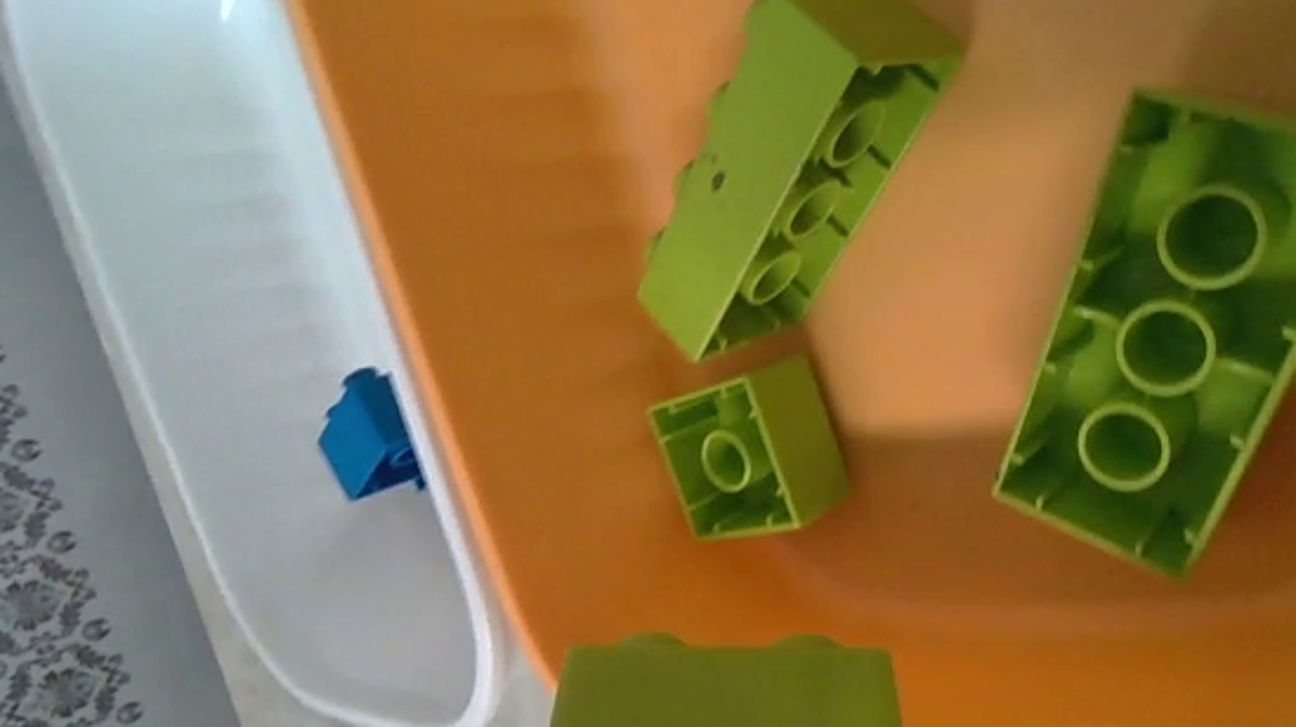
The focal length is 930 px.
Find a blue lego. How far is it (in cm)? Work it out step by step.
Position in the image: (367, 444)
Endpoints: (344, 382), (381, 489)
Apparent size = sqrt((381 - 344)**2 + (489 - 382)**2) = 113 px
Real size ~ 3.0 cm
Distance from the camera = focal length * real size / apparent size = 930 * 3.0 / 113 = 24.7 cm
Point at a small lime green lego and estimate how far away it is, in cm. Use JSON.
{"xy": [843, 71], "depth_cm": 13.4}
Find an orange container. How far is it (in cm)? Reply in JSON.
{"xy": [522, 41], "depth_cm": 19.5}
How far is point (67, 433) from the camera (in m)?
0.571
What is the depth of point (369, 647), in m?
0.292
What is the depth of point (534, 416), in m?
0.190
